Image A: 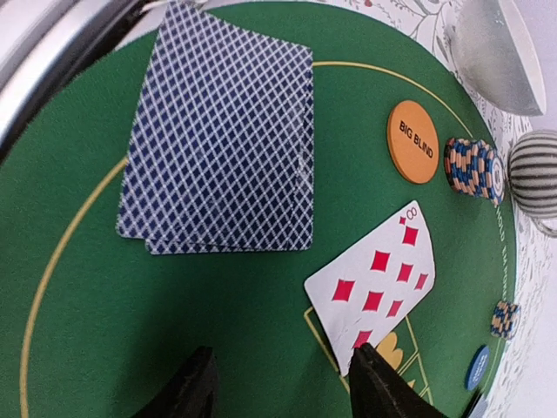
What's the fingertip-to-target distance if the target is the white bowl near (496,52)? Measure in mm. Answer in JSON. {"estimate_mm": 223}
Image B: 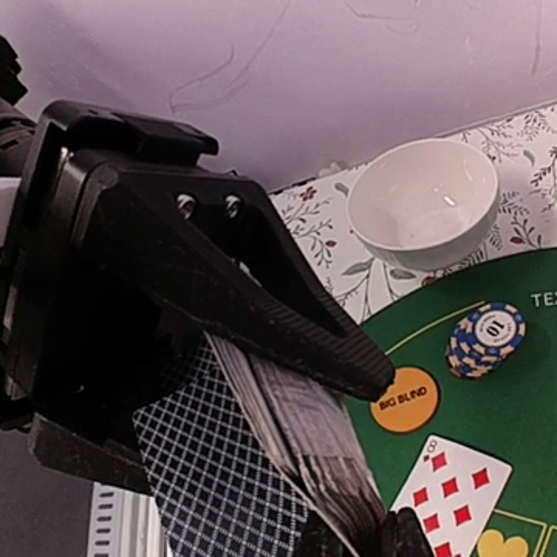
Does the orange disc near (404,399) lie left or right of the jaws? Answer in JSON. {"estimate": "right"}
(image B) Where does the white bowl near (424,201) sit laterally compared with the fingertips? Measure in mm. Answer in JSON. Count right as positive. {"right_mm": 56}
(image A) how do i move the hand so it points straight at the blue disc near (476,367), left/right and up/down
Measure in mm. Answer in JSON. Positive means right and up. {"right_mm": 190, "up_mm": -146}
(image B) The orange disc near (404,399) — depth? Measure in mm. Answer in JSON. {"estimate_mm": 359}
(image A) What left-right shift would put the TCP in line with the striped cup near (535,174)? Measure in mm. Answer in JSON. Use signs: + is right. {"right_mm": 254}
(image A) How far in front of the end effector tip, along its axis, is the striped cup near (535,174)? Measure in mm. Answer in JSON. {"estimate_mm": 148}
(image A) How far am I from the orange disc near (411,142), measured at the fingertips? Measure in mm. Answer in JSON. {"estimate_mm": 129}
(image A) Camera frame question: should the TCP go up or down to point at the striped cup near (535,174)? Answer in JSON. {"estimate": "up"}
